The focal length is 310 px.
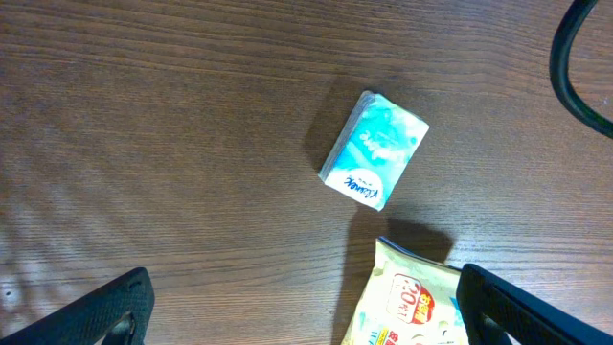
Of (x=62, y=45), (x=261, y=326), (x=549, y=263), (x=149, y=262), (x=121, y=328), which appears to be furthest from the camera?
(x=549, y=263)

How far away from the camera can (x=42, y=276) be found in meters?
0.230

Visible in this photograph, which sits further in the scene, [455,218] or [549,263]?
[549,263]

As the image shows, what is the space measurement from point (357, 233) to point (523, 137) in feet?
0.565

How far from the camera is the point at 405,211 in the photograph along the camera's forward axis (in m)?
0.272

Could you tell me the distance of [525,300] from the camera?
0.228 ft

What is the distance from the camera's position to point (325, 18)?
224 mm

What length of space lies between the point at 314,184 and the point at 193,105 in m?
0.108

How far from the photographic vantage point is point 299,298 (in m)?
0.273

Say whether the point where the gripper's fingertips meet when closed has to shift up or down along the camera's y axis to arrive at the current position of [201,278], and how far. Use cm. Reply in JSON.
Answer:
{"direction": "down", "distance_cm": 5.2}

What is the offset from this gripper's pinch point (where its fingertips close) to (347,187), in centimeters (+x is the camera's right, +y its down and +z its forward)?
(3.0, -2.4, 13.2)

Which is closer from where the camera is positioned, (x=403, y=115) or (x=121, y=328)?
(x=121, y=328)

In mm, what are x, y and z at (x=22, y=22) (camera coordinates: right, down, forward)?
(-178, -94, 193)

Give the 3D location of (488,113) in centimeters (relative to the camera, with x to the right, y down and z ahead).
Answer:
(15.5, -5.1, 26.4)

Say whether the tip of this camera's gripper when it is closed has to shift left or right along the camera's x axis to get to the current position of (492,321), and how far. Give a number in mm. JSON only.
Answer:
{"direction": "right", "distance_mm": 49}

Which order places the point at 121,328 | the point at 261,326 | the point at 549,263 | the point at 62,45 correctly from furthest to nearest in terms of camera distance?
1. the point at 549,263
2. the point at 261,326
3. the point at 62,45
4. the point at 121,328

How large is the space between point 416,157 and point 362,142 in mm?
67

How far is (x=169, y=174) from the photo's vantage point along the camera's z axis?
0.753 ft

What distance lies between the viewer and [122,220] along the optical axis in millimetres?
231

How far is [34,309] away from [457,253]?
0.355 m

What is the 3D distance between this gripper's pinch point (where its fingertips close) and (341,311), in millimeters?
213

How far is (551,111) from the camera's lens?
0.902ft

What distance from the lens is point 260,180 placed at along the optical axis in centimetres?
24.3

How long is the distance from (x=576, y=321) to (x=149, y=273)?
0.260 meters

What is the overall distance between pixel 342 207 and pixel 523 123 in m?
0.178

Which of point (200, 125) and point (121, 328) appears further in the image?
point (200, 125)

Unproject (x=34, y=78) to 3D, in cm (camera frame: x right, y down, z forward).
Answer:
(-17.8, -6.2, 20.0)
